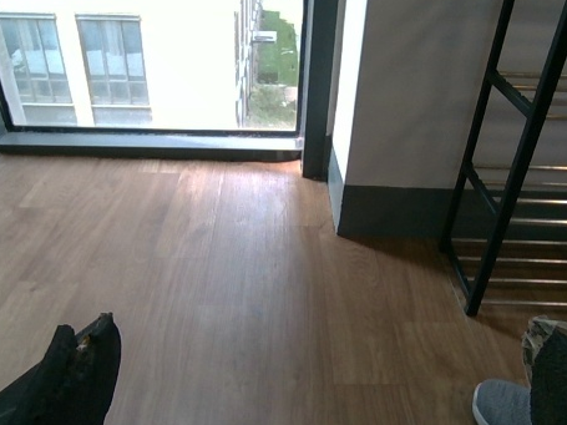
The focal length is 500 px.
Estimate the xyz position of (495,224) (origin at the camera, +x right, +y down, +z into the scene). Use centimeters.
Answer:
(29.5, 1.8, 69.8)

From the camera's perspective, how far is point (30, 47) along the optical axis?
133.1 centimetres

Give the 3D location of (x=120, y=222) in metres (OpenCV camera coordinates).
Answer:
(-0.340, 0.021, 1.027)

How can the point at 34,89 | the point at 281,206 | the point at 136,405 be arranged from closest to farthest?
the point at 136,405 → the point at 281,206 → the point at 34,89

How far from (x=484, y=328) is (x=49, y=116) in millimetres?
1275

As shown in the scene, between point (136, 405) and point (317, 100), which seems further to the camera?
point (317, 100)

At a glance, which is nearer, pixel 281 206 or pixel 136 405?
pixel 136 405

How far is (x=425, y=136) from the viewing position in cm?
89.4

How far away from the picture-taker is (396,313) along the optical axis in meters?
0.806

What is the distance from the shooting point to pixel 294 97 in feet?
4.544

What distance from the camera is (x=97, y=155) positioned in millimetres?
1319

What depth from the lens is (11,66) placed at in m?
1.358

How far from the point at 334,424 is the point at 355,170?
47.8 centimetres

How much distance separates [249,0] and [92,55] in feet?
1.481

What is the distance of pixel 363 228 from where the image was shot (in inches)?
39.65

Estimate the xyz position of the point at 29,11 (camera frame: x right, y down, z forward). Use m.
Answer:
(-0.660, -0.521, 1.283)

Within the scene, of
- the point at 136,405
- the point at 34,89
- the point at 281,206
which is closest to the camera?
the point at 136,405

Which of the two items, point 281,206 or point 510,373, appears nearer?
point 510,373

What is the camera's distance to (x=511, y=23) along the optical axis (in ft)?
2.466

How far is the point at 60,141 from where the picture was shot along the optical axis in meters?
1.343

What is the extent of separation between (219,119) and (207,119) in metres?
0.036

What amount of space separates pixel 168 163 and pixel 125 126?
261mm

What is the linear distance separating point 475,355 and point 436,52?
0.470m
